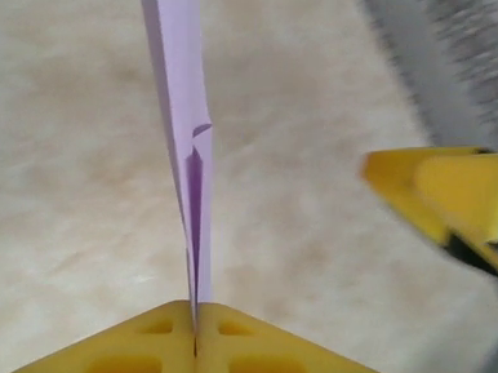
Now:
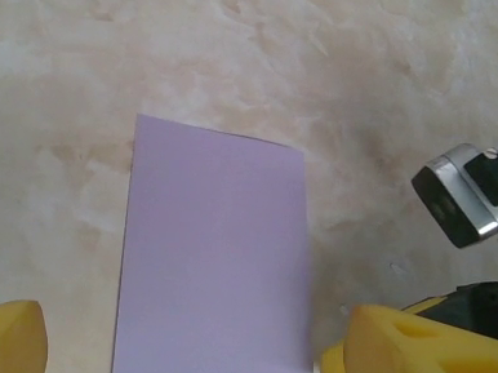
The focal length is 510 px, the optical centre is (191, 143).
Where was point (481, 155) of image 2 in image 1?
moved
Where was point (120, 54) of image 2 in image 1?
out of view
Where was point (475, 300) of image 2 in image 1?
moved
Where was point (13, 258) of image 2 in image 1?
out of view
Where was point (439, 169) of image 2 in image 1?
moved
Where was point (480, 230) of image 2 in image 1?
moved
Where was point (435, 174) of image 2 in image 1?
moved
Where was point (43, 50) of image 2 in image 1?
out of view
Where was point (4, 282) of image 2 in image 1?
out of view
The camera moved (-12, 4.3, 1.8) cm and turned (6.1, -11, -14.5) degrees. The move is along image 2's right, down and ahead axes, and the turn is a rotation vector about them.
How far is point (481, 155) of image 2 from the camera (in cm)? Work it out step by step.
In image 1: it moved, so can't triangulate
Depth ≈ 22.2 cm
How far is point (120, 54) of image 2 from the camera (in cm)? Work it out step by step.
In image 1: out of view, so can't triangulate
Depth ≈ 25.4 cm
